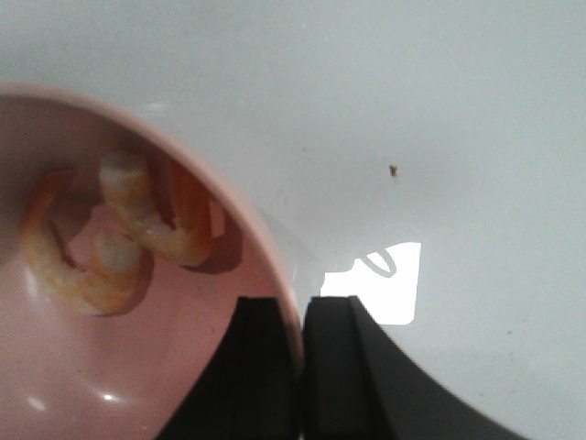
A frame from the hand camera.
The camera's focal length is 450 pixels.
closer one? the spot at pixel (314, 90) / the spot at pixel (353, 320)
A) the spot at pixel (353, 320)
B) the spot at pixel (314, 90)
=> A)
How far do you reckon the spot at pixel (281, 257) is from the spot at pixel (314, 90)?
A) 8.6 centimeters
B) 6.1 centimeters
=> B)
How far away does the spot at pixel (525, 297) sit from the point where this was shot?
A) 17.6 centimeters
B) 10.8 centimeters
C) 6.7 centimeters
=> A)
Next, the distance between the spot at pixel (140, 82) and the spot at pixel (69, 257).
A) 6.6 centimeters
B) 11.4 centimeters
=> A)
